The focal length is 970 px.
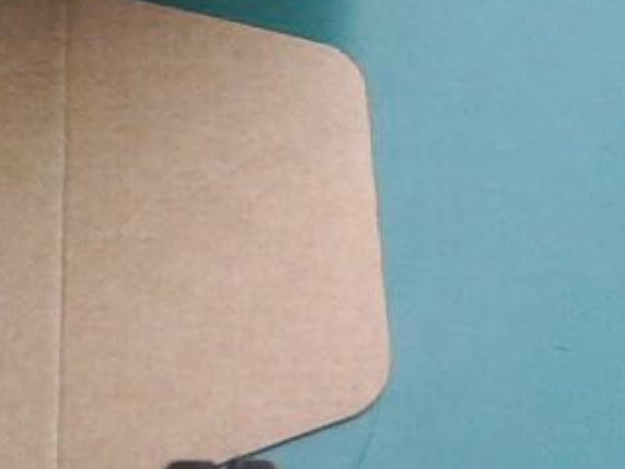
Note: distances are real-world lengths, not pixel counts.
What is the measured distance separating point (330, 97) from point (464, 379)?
10.0 cm

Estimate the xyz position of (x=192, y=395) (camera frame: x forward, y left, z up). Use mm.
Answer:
(277, 35, -46)

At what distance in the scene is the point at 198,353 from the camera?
0.282 meters

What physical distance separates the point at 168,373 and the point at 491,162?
0.121 meters

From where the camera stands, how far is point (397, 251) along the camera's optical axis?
0.301 m

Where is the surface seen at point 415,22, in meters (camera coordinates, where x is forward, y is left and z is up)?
(0.335, -0.034, 0.071)

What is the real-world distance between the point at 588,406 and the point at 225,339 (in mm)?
104

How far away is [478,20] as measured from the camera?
0.336 metres

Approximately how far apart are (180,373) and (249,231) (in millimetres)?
49

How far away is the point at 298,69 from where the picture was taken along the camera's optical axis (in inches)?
12.71

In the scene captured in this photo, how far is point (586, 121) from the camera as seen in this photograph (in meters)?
0.322

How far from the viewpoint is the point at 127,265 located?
292mm

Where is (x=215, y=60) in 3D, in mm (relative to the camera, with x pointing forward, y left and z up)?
(323, 32, 58)

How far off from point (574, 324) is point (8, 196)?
0.576 feet

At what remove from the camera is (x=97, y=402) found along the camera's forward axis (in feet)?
0.900

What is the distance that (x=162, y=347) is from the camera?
0.926 ft

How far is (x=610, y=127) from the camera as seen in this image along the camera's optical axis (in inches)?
12.66

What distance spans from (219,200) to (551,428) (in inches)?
4.63
